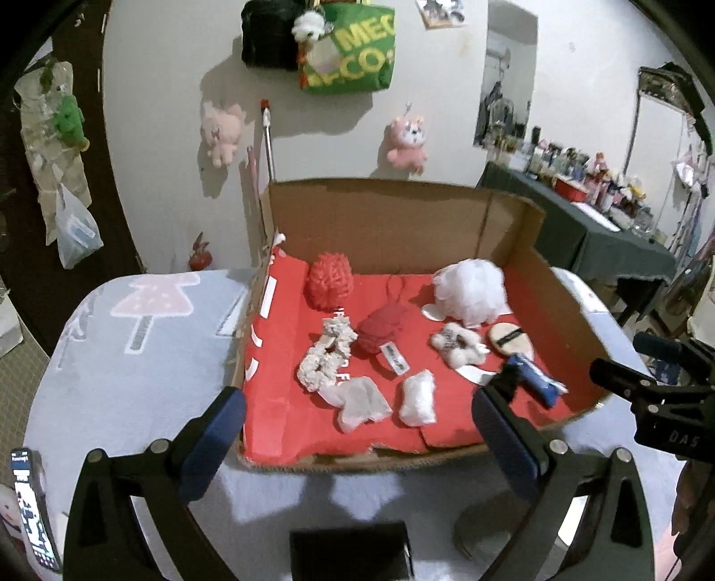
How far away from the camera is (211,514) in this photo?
6.01 inches

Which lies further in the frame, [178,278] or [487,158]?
[487,158]

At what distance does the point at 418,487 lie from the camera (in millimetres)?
186

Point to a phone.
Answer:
(31,505)

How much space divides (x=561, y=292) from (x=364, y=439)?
28.7 centimetres

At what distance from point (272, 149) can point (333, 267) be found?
0.960 metres

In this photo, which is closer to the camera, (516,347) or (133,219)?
(516,347)

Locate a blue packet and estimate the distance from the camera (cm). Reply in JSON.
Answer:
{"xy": [536, 380], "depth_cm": 23.9}

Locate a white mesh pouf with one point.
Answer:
[472, 288]

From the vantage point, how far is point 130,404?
208mm

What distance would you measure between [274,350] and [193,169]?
1.166 m

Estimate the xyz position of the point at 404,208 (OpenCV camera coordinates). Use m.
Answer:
(0.057, -0.125, 0.318)

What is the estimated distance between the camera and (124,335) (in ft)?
0.886

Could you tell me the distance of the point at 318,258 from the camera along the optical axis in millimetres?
331

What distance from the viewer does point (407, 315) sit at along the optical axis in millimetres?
299

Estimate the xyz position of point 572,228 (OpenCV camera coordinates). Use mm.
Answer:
(682, -260, 647)

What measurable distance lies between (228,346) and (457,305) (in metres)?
0.263

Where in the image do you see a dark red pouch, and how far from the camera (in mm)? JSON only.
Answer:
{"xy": [382, 328], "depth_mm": 267}

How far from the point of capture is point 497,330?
0.983 feet

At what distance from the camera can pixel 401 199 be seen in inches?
12.20

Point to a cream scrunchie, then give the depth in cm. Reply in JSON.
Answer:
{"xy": [324, 362], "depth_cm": 24.3}

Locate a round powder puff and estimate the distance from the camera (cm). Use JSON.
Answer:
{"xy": [507, 340], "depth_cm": 28.4}

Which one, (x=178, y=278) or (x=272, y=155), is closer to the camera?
(x=178, y=278)
